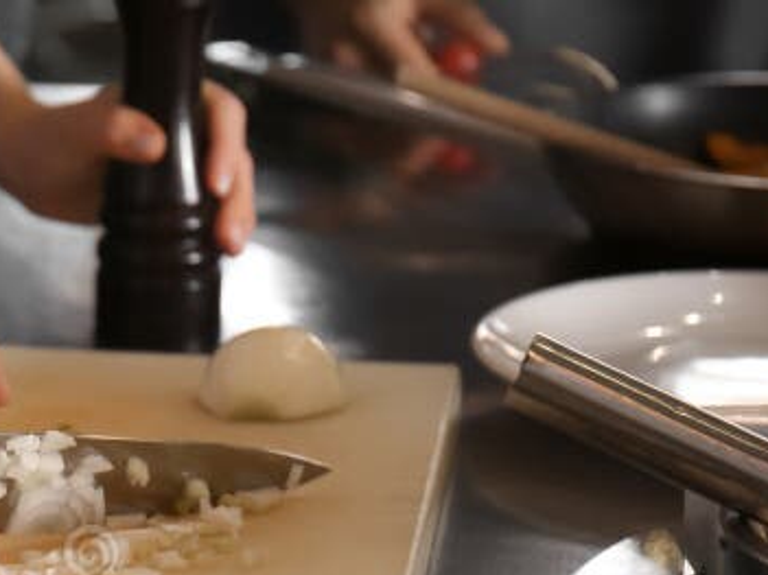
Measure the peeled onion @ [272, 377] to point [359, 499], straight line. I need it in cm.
Roughly 9.9 cm in a straight line.
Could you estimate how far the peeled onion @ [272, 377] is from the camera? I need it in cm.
Approximately 153.4 cm.
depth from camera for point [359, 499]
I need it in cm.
It's roughly 145.9 cm from the lens.
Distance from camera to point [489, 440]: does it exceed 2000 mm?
no
